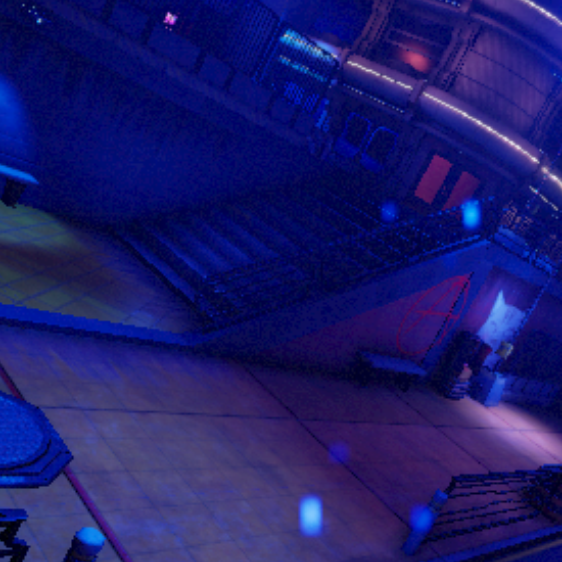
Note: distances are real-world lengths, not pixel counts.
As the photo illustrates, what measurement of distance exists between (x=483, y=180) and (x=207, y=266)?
49.7 feet

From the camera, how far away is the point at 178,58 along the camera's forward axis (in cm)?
1760

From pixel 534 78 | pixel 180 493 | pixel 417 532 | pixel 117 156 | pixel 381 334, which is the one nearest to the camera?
pixel 180 493

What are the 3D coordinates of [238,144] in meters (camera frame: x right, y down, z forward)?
(-1.02, -3.78, 19.57)

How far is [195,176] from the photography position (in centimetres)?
1928

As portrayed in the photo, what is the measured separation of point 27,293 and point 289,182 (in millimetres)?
10718

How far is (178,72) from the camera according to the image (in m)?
17.7

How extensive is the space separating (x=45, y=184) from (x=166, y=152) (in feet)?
10.1

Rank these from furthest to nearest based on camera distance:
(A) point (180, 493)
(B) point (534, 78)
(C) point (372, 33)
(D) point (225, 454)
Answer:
1. (C) point (372, 33)
2. (B) point (534, 78)
3. (D) point (225, 454)
4. (A) point (180, 493)

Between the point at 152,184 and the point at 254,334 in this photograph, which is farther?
the point at 152,184

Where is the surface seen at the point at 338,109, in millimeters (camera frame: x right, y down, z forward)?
(2881, -7746, 30914)

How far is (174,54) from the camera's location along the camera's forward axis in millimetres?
17494

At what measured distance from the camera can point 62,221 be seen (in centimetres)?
1726

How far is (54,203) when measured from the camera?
1746cm

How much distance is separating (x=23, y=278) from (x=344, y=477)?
262 inches

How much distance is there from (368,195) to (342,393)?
8.30m

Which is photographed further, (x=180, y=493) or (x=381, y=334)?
(x=381, y=334)

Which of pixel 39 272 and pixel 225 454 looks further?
pixel 39 272

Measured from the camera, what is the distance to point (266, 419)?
1166 centimetres

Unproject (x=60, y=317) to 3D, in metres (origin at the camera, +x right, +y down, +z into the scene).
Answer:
(-3.50, 0.68, 11.65)

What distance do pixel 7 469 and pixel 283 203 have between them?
1390 cm

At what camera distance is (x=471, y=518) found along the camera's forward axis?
1059cm

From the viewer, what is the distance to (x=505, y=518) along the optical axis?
478 inches
